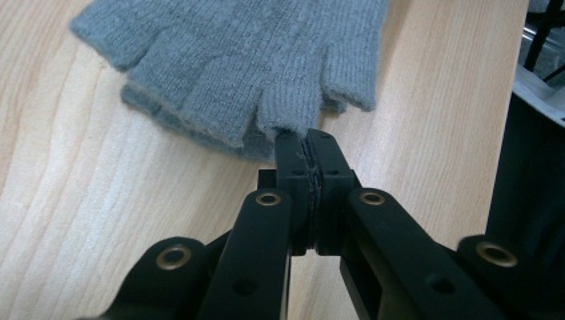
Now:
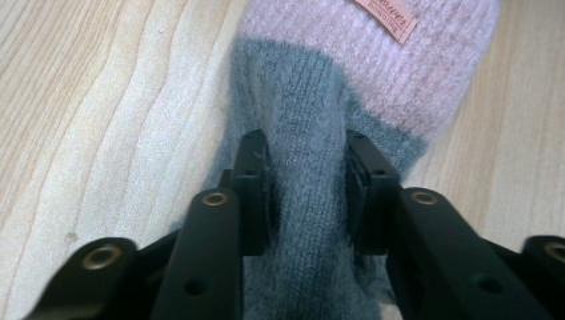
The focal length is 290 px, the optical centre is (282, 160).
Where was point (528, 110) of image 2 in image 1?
[422, 16]
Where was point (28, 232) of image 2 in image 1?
[72, 58]
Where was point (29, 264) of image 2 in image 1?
[73, 78]
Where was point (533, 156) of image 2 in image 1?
[423, 45]
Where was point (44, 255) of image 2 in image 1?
[83, 73]
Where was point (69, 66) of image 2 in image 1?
out of view
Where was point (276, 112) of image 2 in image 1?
out of view
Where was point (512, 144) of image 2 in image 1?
[409, 36]
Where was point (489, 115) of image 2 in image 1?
[396, 16]
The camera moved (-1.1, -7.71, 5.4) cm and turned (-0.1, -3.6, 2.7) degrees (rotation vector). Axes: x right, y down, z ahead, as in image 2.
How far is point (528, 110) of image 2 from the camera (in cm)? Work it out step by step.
Match in image 1: (422, 16)
Lens distortion: small
With the camera's turn undone = (422, 16) rotated by (0.1, 3.6, -2.7) degrees = (438, 4)
Parallax in y = 4 - 110 = -106 px
Pixels from centre = 4 - 160 = -156 px
Depth = (focal length · move down - pixels from centre · move ahead) / parallax = (290 · (-7.71) - (-156) · 5.4) / (-106) = (-2235.9 - (-842.4)) / (-106) = -1393.5 / (-106) = 13.1 cm
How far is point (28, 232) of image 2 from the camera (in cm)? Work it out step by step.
Match in image 1: (72, 58)
Lens distortion: small
With the camera's turn undone = (72, 58) rotated by (0.1, 3.6, -2.7) degrees = (94, 71)
Parallax in y = 71 - 232 = -161 px
Pixels from centre = 71 - 160 = -89 px
Depth = (focal length · move down - pixels from centre · move ahead) / parallax = (290 · (-7.71) - (-89) · 5.4) / (-161) = (-2235.9 - (-480.6)) / (-161) = -1755.3 / (-161) = 10.9 cm
